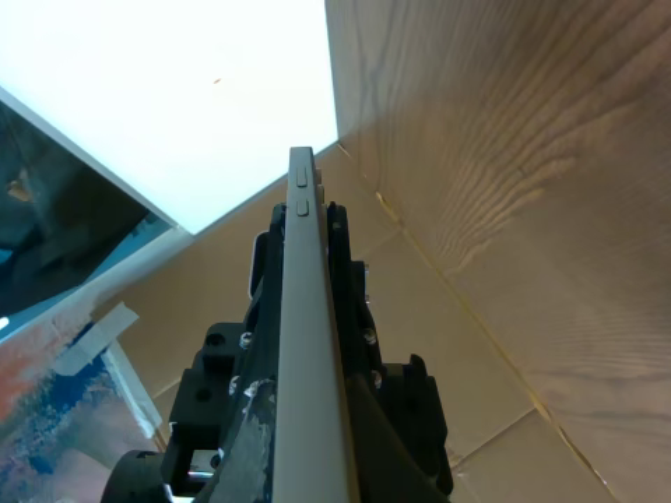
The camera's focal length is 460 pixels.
**Report the depth value at pixel <192, 329>. Answer in mm. Leave out the unit.**
843

**How far into the scene is pixel <181, 84>, counting from the camera (mm)? Leave out the unit.**
541

**depth check: pixel <632, 296> vs pixel <77, 373>, which is farther**
pixel <77, 373>

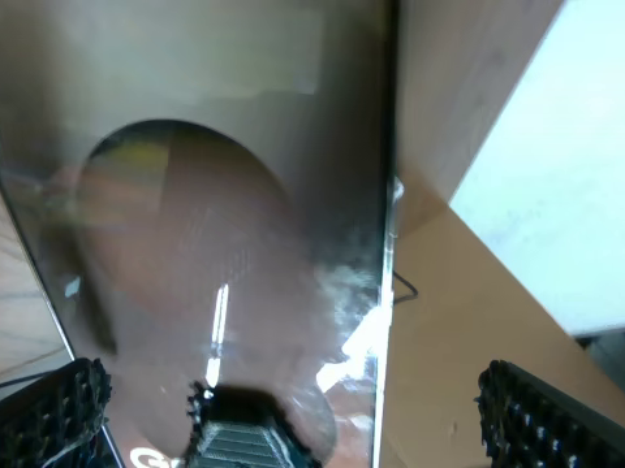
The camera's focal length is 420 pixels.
**Report the depth value at pixel <533, 321>. Answer in mm. Leave out the unit.**
866

**How far into the scene is pixel <81, 430>, counting from the camera (mm)? Leave out the unit.**
90

**depth check: pixel <494, 120> vs pixel <498, 412>, which is farther**
pixel <494, 120>

